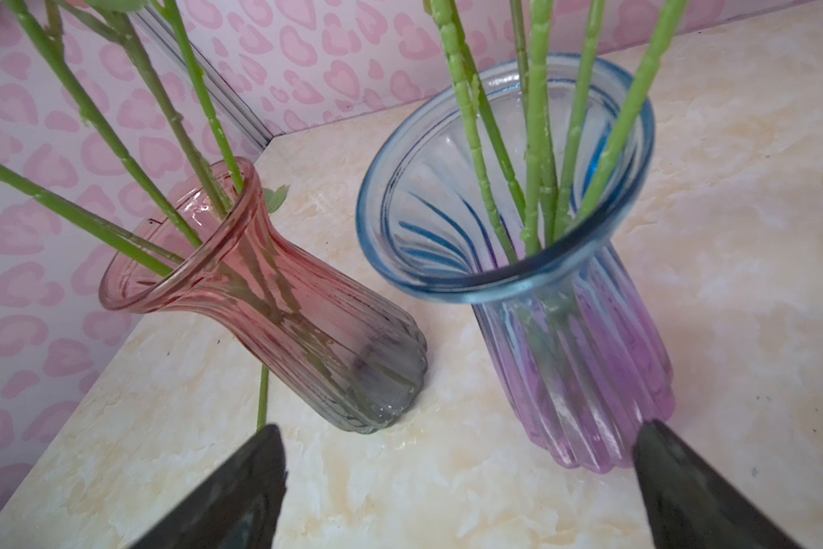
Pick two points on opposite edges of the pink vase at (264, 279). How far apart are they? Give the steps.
Physical size ≈ 22.1 cm
Opposite edges: (147, 219), (426, 362)
Size in pixels = √((426 - 147)² + (362 - 219)²) = 314 px
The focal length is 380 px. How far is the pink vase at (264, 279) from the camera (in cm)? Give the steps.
Distance = focal length · physical size / size in pixels = 380 · 22.1 / 314 = 26.7 cm
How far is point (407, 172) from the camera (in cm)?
15.6
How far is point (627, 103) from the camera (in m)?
0.10
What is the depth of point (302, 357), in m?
0.25
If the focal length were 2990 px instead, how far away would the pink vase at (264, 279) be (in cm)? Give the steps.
Distance = focal length · physical size / size in pixels = 2990 · 22.1 / 314 = 210.4 cm
